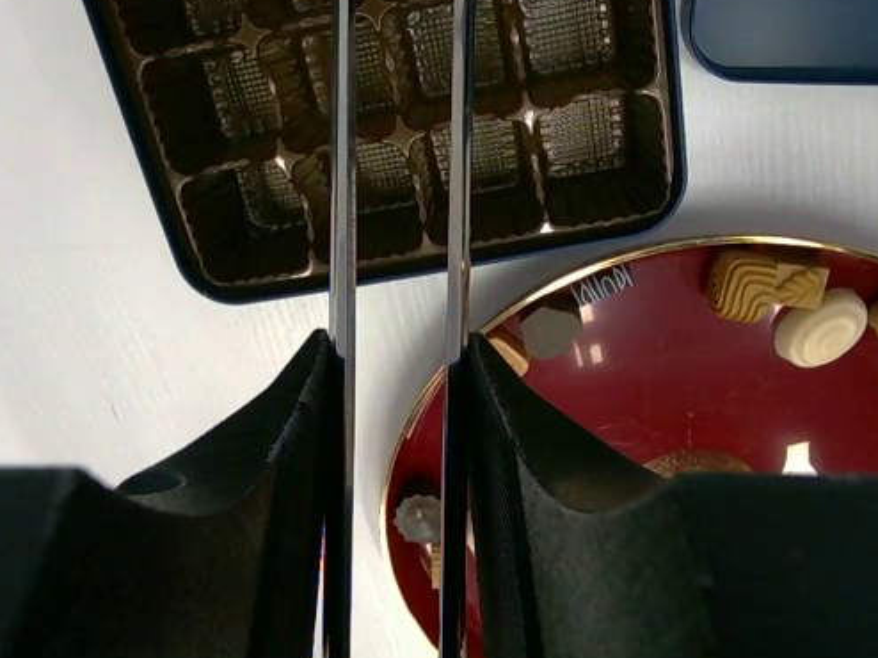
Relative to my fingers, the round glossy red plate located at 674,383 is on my right.
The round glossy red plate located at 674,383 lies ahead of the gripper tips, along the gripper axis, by 3 inches.
